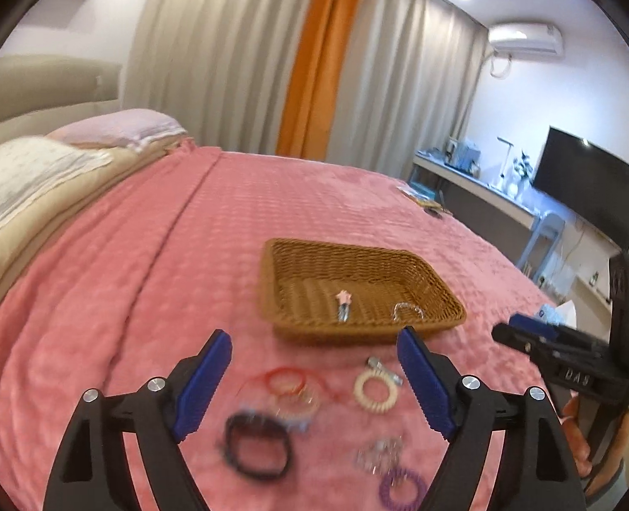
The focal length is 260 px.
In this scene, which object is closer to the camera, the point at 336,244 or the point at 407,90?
the point at 336,244

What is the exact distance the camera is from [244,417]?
182mm

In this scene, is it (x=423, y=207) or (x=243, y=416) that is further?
(x=423, y=207)

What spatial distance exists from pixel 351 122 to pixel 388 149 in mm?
439

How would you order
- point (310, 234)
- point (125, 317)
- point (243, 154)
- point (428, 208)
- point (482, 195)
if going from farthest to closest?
1. point (482, 195)
2. point (243, 154)
3. point (428, 208)
4. point (310, 234)
5. point (125, 317)

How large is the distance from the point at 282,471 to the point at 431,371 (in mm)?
183

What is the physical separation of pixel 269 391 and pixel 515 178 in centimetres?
227.1

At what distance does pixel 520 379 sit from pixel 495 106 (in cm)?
251.0

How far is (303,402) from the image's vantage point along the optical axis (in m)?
0.23

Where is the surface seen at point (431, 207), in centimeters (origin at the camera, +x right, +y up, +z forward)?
(54.4, 22.5, 108.4)

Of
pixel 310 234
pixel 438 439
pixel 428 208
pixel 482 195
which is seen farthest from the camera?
pixel 482 195

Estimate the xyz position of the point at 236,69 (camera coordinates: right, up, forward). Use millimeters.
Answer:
(-589, 1425, 1494)

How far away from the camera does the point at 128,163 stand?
0.58 metres

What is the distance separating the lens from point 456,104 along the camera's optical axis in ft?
6.45

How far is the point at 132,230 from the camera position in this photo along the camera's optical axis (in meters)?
0.42

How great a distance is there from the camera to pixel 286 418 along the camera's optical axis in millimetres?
214

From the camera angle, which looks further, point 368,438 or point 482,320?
point 482,320

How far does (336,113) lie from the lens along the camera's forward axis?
74.49 inches

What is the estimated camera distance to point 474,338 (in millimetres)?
367

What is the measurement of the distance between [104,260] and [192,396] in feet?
1.33

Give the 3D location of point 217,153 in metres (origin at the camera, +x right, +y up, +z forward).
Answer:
(-0.478, 0.508, 1.135)

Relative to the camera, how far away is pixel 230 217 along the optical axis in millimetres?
576

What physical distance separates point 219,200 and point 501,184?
2166mm
